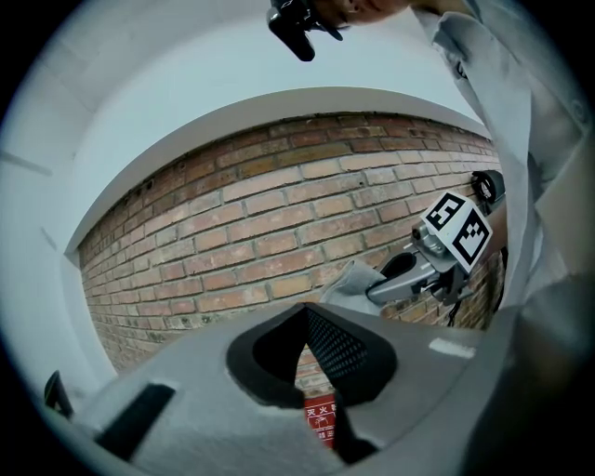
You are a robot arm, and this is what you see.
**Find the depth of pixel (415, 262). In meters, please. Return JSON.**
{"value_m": 0.171}

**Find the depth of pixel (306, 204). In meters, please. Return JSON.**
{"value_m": 0.378}

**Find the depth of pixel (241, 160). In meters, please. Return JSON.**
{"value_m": 0.382}

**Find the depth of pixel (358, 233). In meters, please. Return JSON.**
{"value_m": 0.375}

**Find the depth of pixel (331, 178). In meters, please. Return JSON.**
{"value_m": 0.384}

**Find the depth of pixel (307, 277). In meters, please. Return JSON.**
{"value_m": 0.365}

